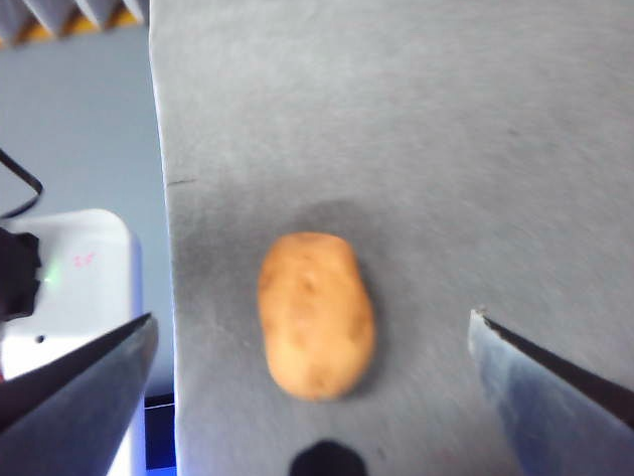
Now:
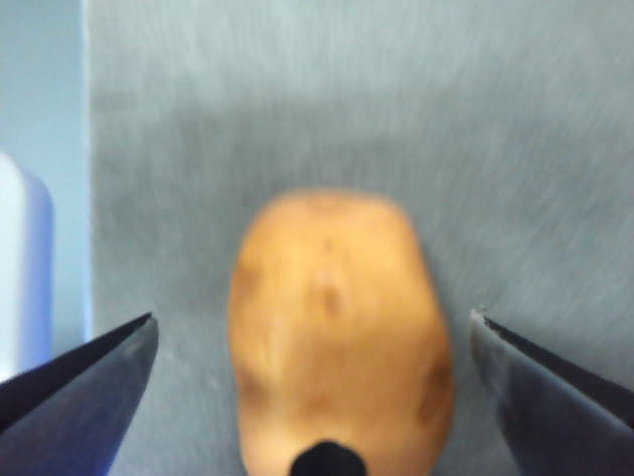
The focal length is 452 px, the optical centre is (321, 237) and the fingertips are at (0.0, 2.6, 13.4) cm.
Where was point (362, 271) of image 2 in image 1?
[324, 271]
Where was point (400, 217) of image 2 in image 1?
[344, 244]
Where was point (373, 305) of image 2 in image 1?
[330, 289]
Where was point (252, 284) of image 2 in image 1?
[268, 278]
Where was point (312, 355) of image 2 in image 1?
[301, 315]
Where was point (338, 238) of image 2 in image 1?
[312, 254]
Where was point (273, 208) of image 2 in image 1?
[278, 242]
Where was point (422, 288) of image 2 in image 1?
[355, 280]
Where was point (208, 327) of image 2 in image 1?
[242, 311]
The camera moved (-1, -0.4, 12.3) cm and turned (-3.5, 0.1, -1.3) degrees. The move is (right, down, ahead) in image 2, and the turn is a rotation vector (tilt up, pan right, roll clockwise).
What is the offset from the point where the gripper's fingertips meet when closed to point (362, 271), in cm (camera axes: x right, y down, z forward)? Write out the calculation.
Match in image 1: (324, 271)
Lens distortion: small
Without the rotation = (324, 271) rotated by (3.5, -0.1, 1.3) degrees = (323, 243)
Parallax in x = 323 - 362 = -39 px
Pixels from centre = 323 - 321 = 2 px
Depth = (focal length · move right - pixels from centre · move ahead) / parallax = (452 · (-1) - 2 · 12.3) / (-39) = (-452 - 24.6) / (-39) = -476.6 / (-39) = 12.2 cm
Right of the camera = (x - centre x) · depth / focal length = (362 - 321) · 12.2 / 452 = 1.1 cm
Down from the camera = (y - centre y) · depth / focal length = (271 - 237) · 12.2 / 452 = 0.9 cm
Offset = (right, down, depth) - fingertips = (1.1, 0.9, 12.2) - (0.0, 2.6, 13.4) = (1.1, -1.7, -1.2) cm
Between the fingers? no
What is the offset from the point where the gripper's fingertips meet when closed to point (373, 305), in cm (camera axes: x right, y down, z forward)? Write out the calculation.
Match in image 1: (330, 289)
Lens distortion: small
Without the rotation = (330, 289) rotated by (3.5, -0.1, 1.3) degrees = (328, 261)
Parallax in x = 328 - 373 = -45 px
Pixels from centre = 328 - 321 = 7 px
Depth = (focal length · move right - pixels from centre · move ahead) / parallax = (452 · (-1) - 7 · 12.3) / (-45) = (-452 - 86.1) / (-45) = -538.1 / (-45) = 12.0 cm
Right of the camera = (x - centre x) · depth / focal length = (373 - 321) · 12.0 / 452 = 1.4 cm
Down from the camera = (y - centre y) · depth / focal length = (305 - 237) · 12.0 / 452 = 1.8 cm
Offset = (right, down, depth) - fingertips = (1.4, 1.8, 12.0) - (0.0, 2.6, 13.4) = (1.4, -0.8, -1.4) cm
Between the fingers? maybe
